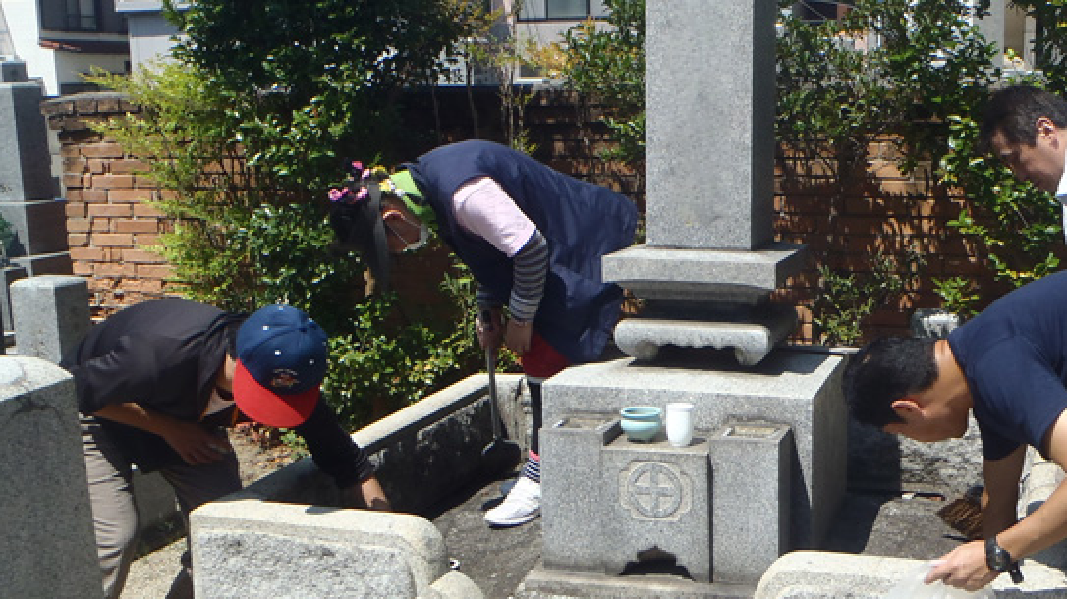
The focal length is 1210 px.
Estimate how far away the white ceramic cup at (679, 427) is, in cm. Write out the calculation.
Opposite edges: (679, 402), (679, 447)
Actual size ≈ 15.1 cm
Apparent size = 447 - 402 = 45 px
Depth = focal length × actual size / apparent size = 1210 × 15.1 / 45 = 406.0 cm
